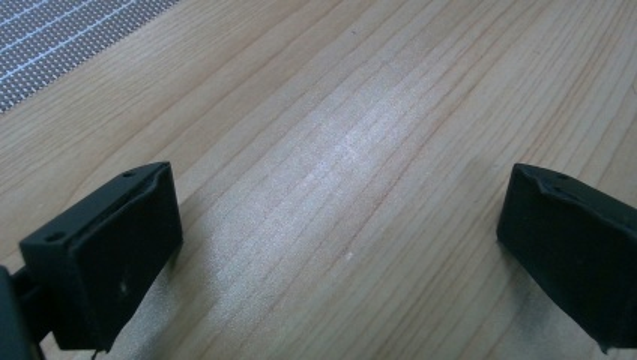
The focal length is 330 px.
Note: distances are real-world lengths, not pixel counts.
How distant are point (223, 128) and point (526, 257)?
0.09 m

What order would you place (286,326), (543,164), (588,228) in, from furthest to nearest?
(543,164)
(286,326)
(588,228)

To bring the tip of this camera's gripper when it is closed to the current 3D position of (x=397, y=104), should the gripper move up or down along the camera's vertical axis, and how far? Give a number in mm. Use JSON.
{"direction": "up", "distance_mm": 33}

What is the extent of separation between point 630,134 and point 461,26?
0.226 feet

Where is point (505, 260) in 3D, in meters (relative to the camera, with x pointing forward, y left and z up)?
(0.092, -0.054, -0.023)

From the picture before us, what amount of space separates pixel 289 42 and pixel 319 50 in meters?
0.01

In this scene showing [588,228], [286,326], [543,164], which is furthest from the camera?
[543,164]

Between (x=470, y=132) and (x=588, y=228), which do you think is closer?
(x=588, y=228)

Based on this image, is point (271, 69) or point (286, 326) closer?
point (286, 326)

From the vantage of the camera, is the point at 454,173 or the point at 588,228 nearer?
the point at 588,228

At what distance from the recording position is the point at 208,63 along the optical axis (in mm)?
118

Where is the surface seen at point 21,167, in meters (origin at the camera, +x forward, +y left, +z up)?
(0.101, 0.092, 0.004)

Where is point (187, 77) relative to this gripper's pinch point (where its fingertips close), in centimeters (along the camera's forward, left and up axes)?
(0.3, 5.7, 4.3)

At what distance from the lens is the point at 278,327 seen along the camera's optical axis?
84 mm

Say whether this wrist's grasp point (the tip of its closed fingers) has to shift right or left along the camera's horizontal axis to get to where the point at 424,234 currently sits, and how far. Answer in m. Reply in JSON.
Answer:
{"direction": "right", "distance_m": 0.021}

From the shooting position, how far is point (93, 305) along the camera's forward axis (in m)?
0.06

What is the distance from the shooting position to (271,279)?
0.292 feet

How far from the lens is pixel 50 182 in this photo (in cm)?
9.9

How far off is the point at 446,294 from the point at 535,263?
0.02 meters

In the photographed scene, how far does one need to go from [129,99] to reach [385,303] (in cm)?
10.6

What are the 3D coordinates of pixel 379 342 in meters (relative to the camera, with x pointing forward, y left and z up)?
(0.083, -0.016, -0.042)

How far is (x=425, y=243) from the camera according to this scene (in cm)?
9.4

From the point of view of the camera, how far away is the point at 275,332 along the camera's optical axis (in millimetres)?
84

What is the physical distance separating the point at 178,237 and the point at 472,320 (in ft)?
0.27

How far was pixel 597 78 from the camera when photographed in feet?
0.39

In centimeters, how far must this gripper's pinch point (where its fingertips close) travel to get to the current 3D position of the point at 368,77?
4.4

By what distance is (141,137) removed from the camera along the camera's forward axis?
0.11 m
